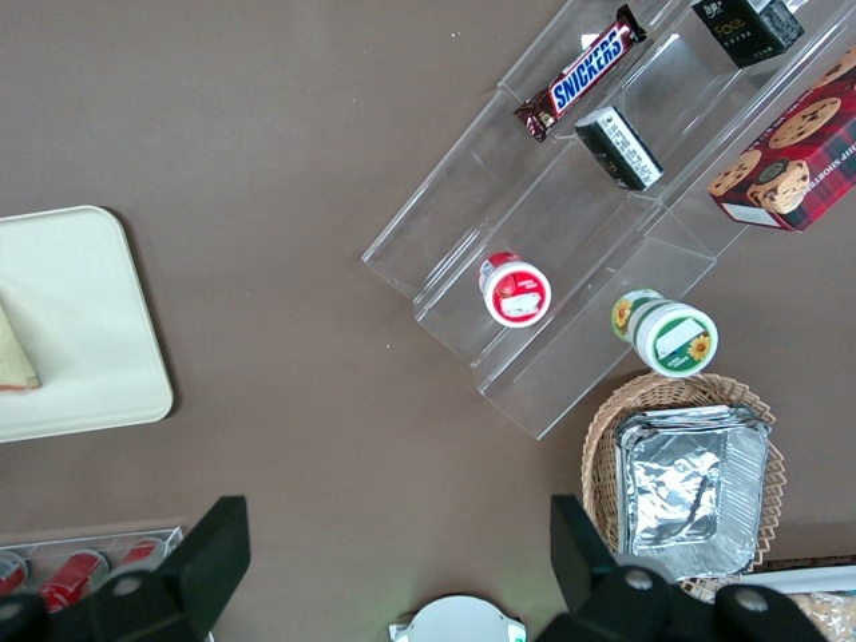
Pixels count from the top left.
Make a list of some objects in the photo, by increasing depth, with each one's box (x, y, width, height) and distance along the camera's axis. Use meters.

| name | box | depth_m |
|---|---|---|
| white red-lidded cup | [479, 251, 72, 77] | 0.404 |
| chocolate bar | [575, 107, 88, 84] | 0.407 |
| chocolate bar | [515, 5, 131, 137] | 0.484 |
| clear plastic display stand | [364, 0, 492, 439] | 0.581 |
| silver foil package | [615, 407, 154, 172] | 0.617 |
| wicker basket | [582, 373, 204, 228] | 0.641 |

